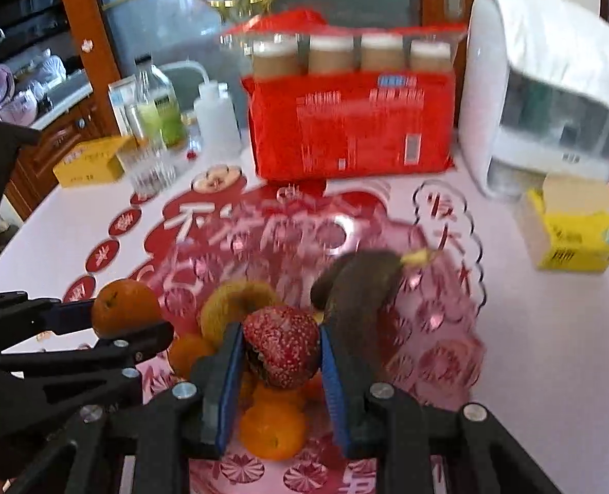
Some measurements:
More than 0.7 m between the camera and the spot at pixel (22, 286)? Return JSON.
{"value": false}
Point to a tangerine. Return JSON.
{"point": [124, 306]}
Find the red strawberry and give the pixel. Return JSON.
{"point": [281, 350]}
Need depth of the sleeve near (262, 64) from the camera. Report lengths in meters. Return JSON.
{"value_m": null}
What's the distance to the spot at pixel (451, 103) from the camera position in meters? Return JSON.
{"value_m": 0.356}
